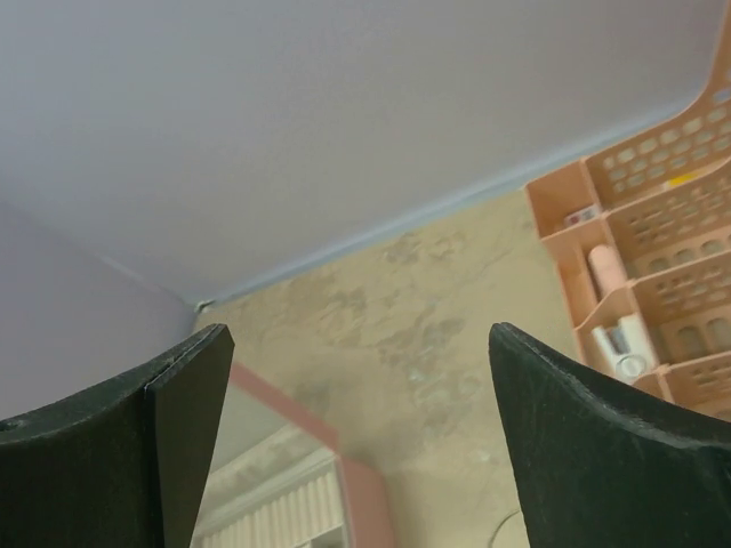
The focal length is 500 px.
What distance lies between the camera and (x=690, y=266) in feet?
1.292

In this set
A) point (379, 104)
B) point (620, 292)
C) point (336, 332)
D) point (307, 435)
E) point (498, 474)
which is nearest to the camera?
point (620, 292)

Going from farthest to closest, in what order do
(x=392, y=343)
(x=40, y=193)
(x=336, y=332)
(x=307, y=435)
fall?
(x=40, y=193) > (x=336, y=332) > (x=392, y=343) > (x=307, y=435)

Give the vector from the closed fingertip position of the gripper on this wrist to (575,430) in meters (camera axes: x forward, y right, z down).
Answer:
(-0.060, 0.040, 0.011)

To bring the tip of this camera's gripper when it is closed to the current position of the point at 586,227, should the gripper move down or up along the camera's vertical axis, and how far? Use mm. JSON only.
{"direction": "up", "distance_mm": 62}

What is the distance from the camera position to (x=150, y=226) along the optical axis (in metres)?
0.854

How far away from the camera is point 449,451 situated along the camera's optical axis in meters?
0.533

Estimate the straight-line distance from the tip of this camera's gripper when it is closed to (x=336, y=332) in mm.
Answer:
594

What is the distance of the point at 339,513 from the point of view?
0.487m

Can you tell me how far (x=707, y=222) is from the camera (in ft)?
1.497

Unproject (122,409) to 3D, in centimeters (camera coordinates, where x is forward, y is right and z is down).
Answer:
(8.3, -4.1, 2.3)

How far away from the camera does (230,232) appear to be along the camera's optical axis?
84.5 cm

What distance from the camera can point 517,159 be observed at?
666 millimetres

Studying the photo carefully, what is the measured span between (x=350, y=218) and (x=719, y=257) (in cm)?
51.2

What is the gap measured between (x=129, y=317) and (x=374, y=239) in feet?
1.665

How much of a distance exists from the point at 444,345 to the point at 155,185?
1.656 ft

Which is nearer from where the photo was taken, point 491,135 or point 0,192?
point 491,135

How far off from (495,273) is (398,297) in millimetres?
146

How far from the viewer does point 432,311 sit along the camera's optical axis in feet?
2.128

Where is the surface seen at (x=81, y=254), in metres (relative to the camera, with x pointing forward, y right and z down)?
(0.908, -0.523, -0.037)

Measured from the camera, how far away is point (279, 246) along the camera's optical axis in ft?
2.830

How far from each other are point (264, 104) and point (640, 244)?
1.512ft

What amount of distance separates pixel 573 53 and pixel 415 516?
0.528 meters

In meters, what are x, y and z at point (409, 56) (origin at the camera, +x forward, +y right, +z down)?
(0.561, 0.049, -0.245)

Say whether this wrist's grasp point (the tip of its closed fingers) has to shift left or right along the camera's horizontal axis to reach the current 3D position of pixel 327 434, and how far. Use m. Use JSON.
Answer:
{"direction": "left", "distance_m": 0.039}

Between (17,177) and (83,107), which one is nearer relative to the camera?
(83,107)
